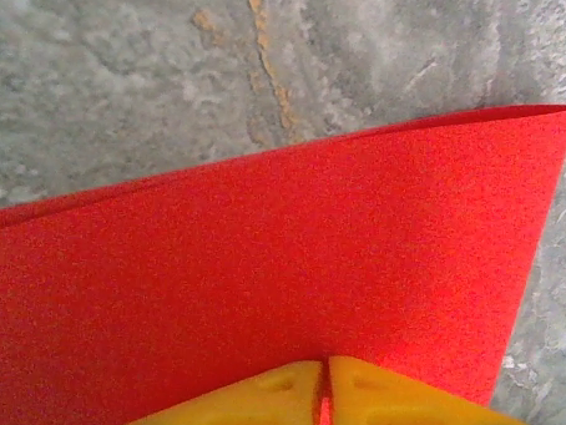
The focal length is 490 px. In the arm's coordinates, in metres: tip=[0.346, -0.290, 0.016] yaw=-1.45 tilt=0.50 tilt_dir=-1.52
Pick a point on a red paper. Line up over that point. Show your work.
Red paper: pixel (70, 317)
Where the gripper would land: (319, 383)
Gap right in the image: about -0.036 m
Gap up in the image: about 0.032 m
Image right, in the arm's axes = (cos(yaw), sin(yaw)) = (cos(-1.45), sin(-1.45)) = (0.121, -0.993)
Image up, in the arm's axes = (-sin(yaw), cos(yaw)) = (0.993, 0.121)
Move = gap right * image right + gap up * image up = -0.036 * (0.121, -0.993) + 0.032 * (0.993, 0.121) = (0.027, 0.040) m
Goal = tip + move = (0.346, -0.290) + (0.027, 0.040) = (0.373, -0.250) m
Distance to move = sqrt(0.027^2 + 0.040^2) = 0.048 m
Lined up before the move (within 0.02 m)? 0.048 >= 0.02, so no
